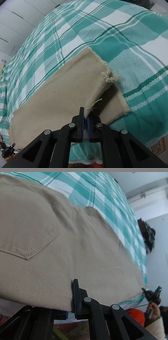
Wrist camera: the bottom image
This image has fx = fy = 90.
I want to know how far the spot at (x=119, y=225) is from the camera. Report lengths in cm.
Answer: 44.4 cm.
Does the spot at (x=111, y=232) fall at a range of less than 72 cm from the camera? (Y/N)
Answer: Y.
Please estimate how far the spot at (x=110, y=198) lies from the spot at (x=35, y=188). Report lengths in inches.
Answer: 19.6 in.
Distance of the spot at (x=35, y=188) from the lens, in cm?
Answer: 12.9 cm.
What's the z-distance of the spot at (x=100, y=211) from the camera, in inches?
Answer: 13.0 in.
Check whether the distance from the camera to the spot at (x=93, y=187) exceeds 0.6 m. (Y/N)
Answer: N.
